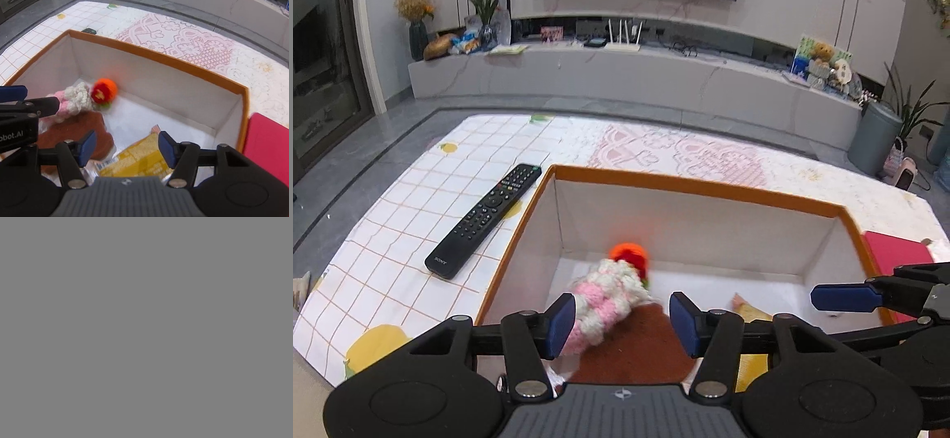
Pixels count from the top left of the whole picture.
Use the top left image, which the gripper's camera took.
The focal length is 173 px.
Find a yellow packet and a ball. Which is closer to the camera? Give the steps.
Yellow packet: at (142, 161), depth ≈ 20.3 cm
Ball: at (105, 90), depth ≈ 27.6 cm
Compare the depths: 20.3 < 27.6
Closer: yellow packet
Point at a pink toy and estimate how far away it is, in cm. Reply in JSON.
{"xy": [72, 99], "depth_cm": 23.7}
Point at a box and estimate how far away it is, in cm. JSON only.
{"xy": [153, 58], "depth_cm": 22.0}
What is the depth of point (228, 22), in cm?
122.4
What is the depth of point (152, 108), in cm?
28.6
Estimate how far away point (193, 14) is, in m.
1.300
